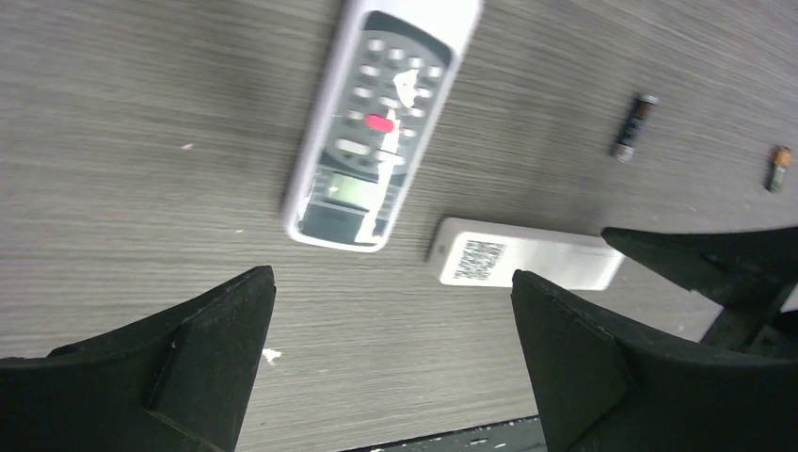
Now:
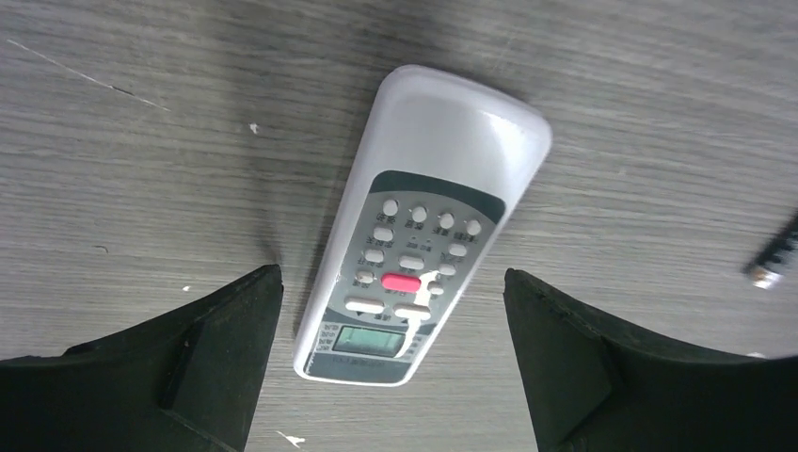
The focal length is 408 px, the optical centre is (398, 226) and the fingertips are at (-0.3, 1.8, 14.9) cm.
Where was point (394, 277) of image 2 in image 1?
[376, 118]
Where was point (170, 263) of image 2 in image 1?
[175, 115]
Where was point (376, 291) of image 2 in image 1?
[362, 133]
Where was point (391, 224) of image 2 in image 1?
[375, 63]
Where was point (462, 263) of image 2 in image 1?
[427, 106]
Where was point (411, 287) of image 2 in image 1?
[389, 129]
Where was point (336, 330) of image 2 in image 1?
[327, 175]
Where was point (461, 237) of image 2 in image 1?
[425, 82]
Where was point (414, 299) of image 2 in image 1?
[391, 144]
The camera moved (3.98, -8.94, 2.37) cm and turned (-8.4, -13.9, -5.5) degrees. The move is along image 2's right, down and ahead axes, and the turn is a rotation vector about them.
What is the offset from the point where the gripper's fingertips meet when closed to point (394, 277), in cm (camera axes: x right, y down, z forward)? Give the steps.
In image 1: (376, 118)
Lens distortion: small
Without the rotation = (376, 118) rotated by (8.4, 13.9, 5.5) degrees = (492, 51)
Disparity in y = 51 - 277 = -226 px
Pixels from centre = 51 - 226 = -175 px
Depth = (focal length * move down - pixels from centre * move ahead) / disparity = (408 * (-8.94) - (-175) * 2.37) / (-226) = (-3647.52 - (-414.75)) / (-226) = -3232.77 / (-226) = 14.3 cm
Right of the camera = (x - centre x) * depth / focal length = (394 - 398) * 14.3 / 408 = -0.1 cm
Down from the camera = (y - centre y) * depth / focal length = (277 - 226) * 14.3 / 408 = 1.8 cm
Offset = (right, down, depth) - fingertips = (-0.1, 1.8, 14.3) - (-0.3, 1.8, 14.9) = (0.2, 0.0, -0.6) cm
Would the fingertips close on that exact spot? yes
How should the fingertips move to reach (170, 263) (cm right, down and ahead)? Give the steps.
In image 1: (175, 115)
Lens distortion: small
Without the rotation = (175, 115) rotated by (8.4, 13.9, 5.5) degrees = (296, 45)
Disparity in y = 45 - 263 = -218 px
Pixels from centre = 45 - 226 = -181 px
Depth = (focal length * move down - pixels from centre * move ahead) / disparity = (408 * (-8.94) - (-181) * 2.37) / (-218) = (-3647.52 - (-428.97)) / (-218) = -3218.55 / (-218) = 14.8 cm
Right of the camera = (x - centre x) * depth / focal length = (170 - 398) * 14.8 / 408 = -8.3 cm
Down from the camera = (y - centre y) * depth / focal length = (263 - 226) * 14.8 / 408 = 1.3 cm
Offset = (right, down, depth) - fingertips = (-8.3, 1.3, 14.8) - (-0.3, 1.8, 14.9) = (-8.0, -0.5, -0.1) cm
Would the fingertips close on that exact spot? no
